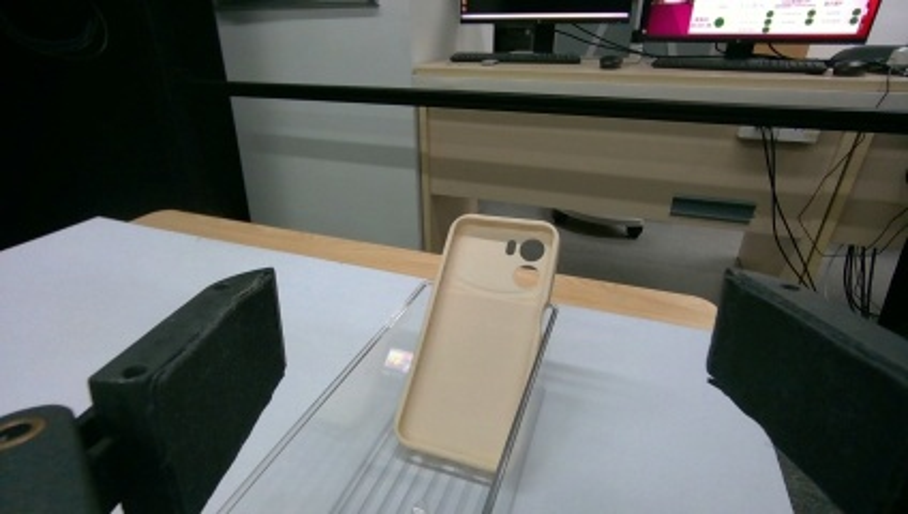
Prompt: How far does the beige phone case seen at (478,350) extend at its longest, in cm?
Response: 16.6cm.

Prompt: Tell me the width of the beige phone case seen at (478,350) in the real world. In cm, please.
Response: 7.9cm.

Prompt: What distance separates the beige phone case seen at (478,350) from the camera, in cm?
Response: 30.6cm.

